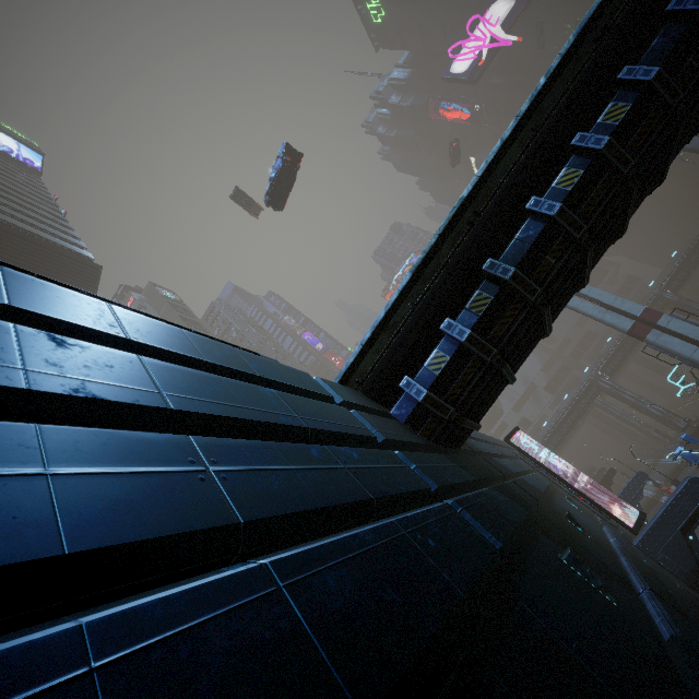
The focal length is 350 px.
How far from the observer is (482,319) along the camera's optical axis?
258 inches

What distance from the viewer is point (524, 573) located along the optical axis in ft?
13.9

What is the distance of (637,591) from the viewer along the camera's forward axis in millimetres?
7605

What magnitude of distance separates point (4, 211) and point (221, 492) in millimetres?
41817

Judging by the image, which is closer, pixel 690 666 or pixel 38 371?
pixel 38 371

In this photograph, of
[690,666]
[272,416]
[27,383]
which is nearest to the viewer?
[27,383]

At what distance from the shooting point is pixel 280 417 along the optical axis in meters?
3.30

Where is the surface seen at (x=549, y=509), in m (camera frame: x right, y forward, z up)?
(5.90, 10.30, -4.71)

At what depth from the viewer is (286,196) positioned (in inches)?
1022

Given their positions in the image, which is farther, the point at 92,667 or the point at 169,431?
the point at 169,431

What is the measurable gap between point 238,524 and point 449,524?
252 cm

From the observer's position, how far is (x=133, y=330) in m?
3.04

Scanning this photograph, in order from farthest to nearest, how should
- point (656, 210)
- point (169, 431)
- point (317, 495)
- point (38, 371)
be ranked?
point (656, 210) > point (317, 495) > point (169, 431) > point (38, 371)

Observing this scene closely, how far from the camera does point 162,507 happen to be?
155cm

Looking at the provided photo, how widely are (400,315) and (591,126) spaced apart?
5010 millimetres

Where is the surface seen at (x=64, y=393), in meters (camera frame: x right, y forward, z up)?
(-1.48, 1.81, -0.23)

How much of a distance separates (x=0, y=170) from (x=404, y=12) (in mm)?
72024

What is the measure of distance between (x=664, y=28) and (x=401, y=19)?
86.1 metres

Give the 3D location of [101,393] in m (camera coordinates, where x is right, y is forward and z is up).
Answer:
(-1.42, 1.99, -0.25)

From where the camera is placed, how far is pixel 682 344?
898 inches

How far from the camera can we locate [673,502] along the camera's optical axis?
13633 mm

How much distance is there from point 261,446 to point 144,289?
8273 cm

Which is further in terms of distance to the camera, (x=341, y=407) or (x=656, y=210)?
(x=656, y=210)
